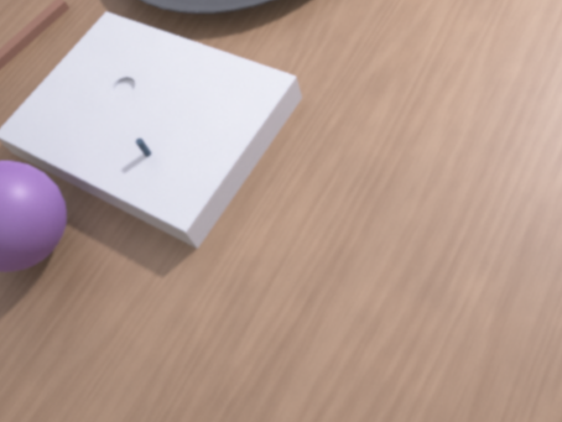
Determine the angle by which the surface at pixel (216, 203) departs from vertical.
0 deg
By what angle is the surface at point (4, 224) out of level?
50 deg
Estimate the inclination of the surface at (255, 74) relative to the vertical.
90 deg
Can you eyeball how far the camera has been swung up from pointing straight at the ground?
31 deg
